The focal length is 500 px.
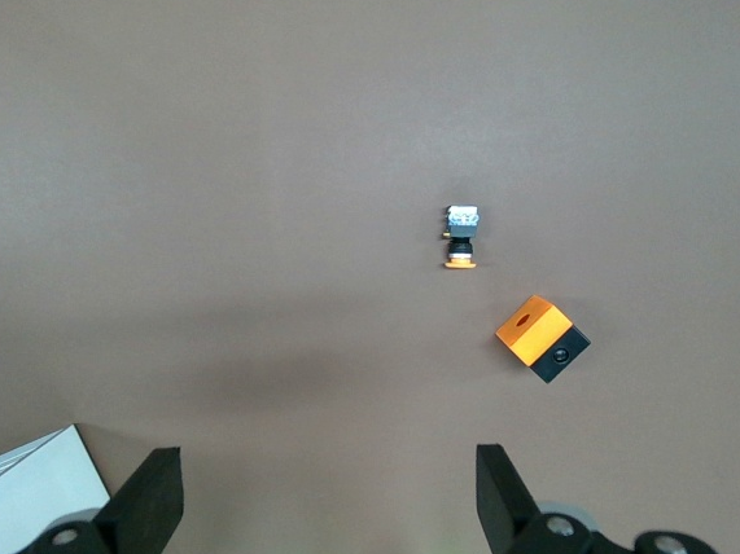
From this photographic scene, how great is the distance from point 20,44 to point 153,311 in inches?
14.70

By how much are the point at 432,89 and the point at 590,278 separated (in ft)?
1.029

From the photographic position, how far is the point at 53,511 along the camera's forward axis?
0.612 metres

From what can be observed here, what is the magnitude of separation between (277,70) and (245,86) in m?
0.045

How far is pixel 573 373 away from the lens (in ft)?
2.190

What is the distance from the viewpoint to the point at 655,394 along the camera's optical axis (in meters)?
0.670

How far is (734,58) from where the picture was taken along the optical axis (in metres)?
0.607

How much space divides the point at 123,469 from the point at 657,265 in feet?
2.523

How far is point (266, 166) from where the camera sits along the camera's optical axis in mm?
633

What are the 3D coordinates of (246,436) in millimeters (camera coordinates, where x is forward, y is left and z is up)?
(684, 169, -219)

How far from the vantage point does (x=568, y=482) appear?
69.0 centimetres

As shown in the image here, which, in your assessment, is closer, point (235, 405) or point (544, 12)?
point (544, 12)

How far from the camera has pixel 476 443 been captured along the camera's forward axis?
0.683m

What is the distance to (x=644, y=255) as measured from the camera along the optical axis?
25.31 inches

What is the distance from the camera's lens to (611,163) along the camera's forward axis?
627mm

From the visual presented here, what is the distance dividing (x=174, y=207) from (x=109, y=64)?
0.195m

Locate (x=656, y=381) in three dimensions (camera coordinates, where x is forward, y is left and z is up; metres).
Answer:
(0.667, -0.379, -0.138)

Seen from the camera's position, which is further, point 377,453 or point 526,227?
point 377,453

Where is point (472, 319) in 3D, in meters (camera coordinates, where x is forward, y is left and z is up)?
(0.657, -0.133, -0.055)

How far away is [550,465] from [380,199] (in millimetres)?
428

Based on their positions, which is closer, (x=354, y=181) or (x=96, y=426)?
(x=354, y=181)
